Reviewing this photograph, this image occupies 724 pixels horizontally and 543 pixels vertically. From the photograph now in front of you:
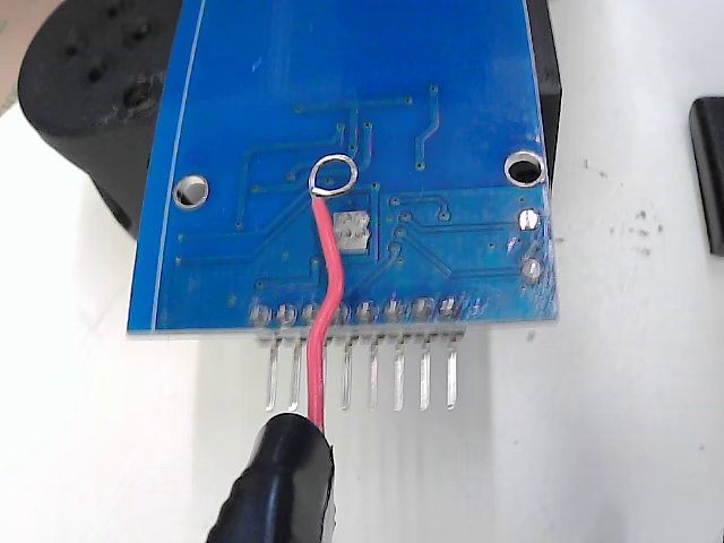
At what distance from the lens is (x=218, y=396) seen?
0.735 ft

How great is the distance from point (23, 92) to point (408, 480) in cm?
15.6

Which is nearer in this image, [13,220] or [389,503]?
[389,503]

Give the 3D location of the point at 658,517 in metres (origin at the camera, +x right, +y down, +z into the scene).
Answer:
(0.075, 0.066, 0.190)

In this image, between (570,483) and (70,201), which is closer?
(570,483)

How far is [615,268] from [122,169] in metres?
0.142

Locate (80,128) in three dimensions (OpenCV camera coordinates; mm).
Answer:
(-79, -38, 186)

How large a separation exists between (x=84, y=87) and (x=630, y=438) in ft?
0.582

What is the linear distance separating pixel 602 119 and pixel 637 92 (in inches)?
0.70

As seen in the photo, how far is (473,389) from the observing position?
0.213m

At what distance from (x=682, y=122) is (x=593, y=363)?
8.9 cm

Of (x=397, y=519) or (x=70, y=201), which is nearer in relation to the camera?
(x=397, y=519)

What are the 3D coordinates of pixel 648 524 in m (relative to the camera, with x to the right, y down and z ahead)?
(0.072, 0.068, 0.190)

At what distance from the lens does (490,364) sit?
21.5 cm

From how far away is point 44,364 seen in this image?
0.782ft

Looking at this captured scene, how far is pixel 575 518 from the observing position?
194mm

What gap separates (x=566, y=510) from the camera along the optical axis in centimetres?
19.6

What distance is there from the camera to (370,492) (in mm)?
206

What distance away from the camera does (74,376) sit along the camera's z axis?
0.235 metres

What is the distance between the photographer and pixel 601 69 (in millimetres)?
248

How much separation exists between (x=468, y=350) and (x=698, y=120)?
104 mm
